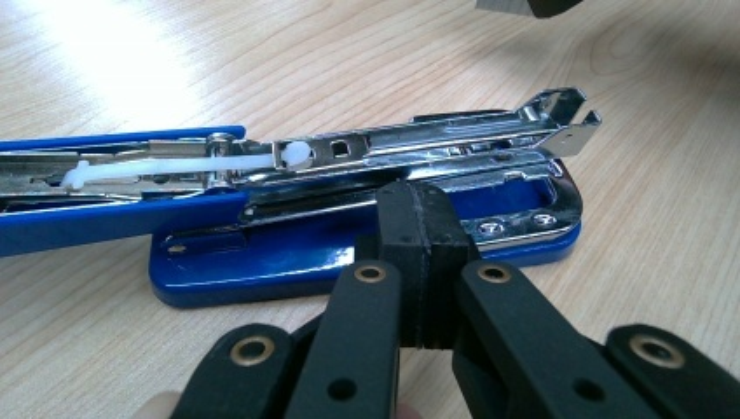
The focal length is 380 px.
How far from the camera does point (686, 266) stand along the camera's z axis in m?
0.127

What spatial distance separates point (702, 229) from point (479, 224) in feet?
0.300

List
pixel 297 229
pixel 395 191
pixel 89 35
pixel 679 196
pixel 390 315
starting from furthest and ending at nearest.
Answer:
pixel 89 35
pixel 679 196
pixel 297 229
pixel 395 191
pixel 390 315

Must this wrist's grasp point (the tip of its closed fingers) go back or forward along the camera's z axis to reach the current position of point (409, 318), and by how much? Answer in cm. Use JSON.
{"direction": "back", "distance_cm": 3.4}

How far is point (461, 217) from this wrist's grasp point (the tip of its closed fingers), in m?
0.019

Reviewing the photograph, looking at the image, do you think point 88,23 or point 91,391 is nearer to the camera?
point 91,391

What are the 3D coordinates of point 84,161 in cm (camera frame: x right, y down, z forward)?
(-7.0, -1.2, 9.2)

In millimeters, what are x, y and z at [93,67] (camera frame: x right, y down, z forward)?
(-119, -61, 161)

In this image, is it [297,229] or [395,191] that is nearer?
[395,191]

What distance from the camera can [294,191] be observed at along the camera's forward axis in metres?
0.099

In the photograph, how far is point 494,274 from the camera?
72 millimetres

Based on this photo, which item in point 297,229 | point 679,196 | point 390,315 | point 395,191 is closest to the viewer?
point 390,315

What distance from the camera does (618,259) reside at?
0.127 meters

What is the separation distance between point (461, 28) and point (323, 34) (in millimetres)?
73

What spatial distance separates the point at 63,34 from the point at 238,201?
15.7 cm

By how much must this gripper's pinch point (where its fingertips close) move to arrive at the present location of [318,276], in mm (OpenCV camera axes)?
(-24, 17, -6)

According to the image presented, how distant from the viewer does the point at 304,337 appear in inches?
2.53

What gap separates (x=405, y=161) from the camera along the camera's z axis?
102mm

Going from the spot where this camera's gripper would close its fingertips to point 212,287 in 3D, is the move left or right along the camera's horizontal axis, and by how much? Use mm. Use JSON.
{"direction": "left", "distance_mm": 52}

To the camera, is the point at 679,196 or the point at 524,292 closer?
the point at 524,292

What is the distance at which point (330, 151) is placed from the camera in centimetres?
10.2

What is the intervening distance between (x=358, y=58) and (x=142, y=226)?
0.125 m

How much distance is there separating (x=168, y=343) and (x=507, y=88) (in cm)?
16.6

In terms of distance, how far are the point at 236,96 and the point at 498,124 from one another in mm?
107

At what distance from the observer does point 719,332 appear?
115 millimetres

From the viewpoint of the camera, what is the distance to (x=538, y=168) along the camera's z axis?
4.55 inches

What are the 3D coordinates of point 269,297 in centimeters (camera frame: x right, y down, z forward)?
(-2.9, 2.5, 10.9)
